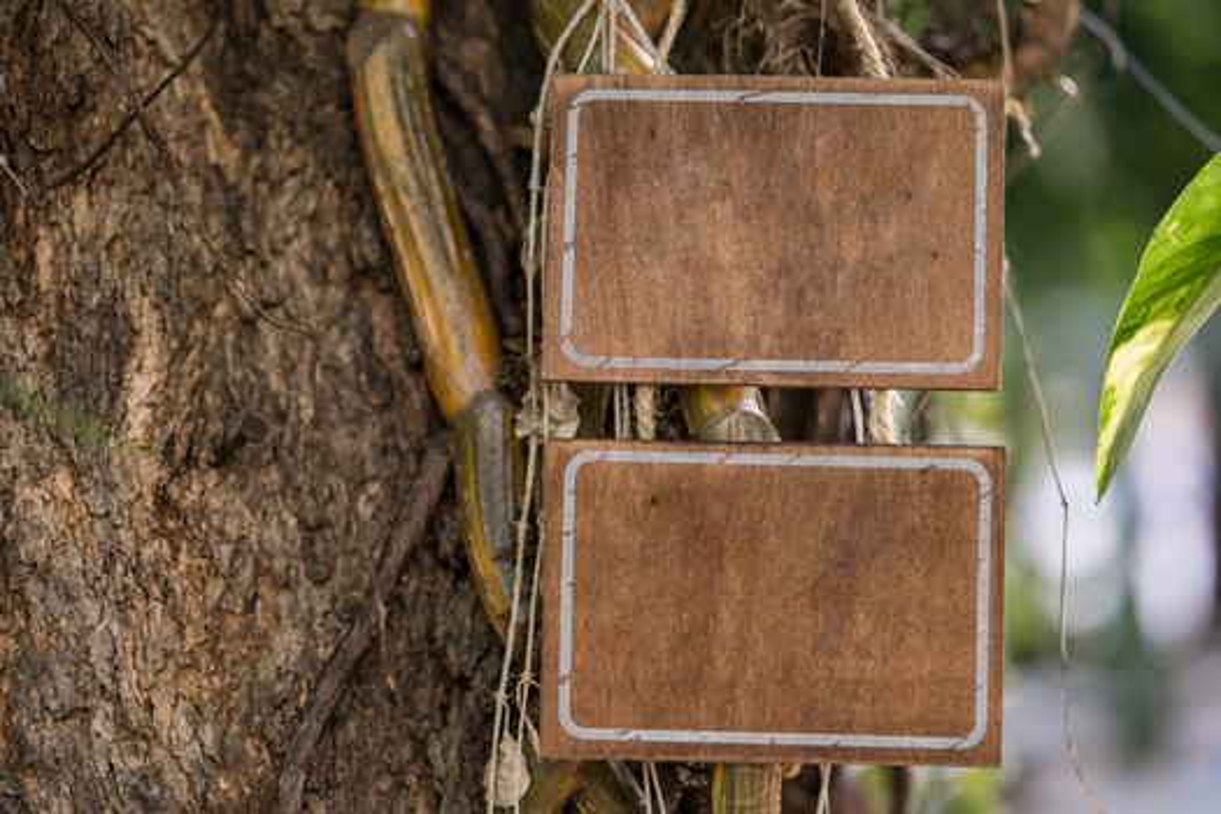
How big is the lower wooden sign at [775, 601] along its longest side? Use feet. 1.0 ft
